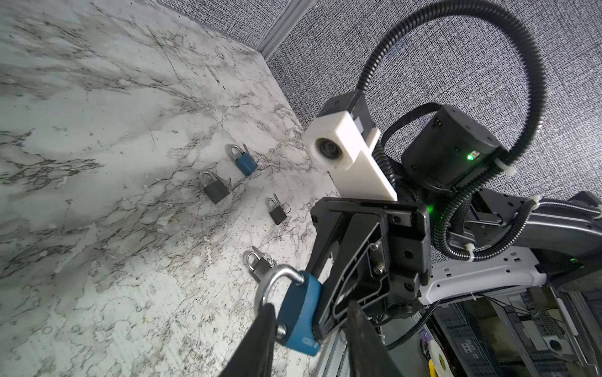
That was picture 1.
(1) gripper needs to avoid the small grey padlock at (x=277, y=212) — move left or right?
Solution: right
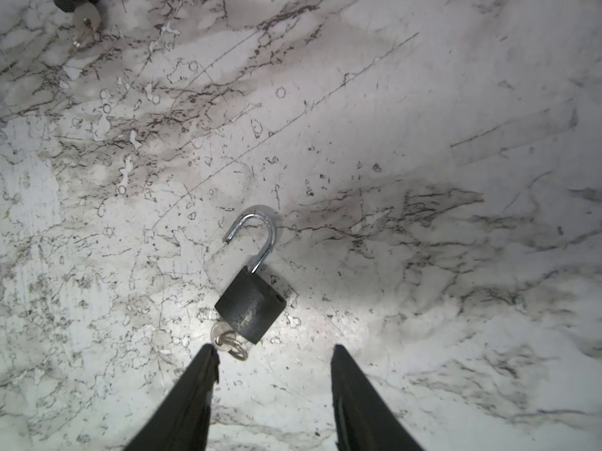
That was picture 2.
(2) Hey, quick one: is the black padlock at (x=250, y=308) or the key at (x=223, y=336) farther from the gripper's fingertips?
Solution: the key
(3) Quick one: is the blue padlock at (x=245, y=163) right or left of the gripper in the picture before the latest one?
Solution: left
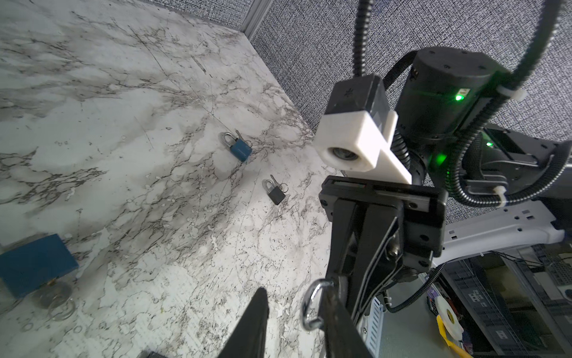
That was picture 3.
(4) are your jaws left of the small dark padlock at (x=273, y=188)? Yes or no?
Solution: no
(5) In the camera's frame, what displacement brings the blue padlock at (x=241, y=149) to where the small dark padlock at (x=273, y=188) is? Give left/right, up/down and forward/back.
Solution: right by 6.0 cm, then down by 7.2 cm, then forward by 2.5 cm
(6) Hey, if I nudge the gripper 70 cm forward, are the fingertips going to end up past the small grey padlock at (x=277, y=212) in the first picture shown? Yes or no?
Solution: yes
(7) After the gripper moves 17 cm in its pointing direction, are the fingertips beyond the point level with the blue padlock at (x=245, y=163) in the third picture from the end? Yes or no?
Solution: no
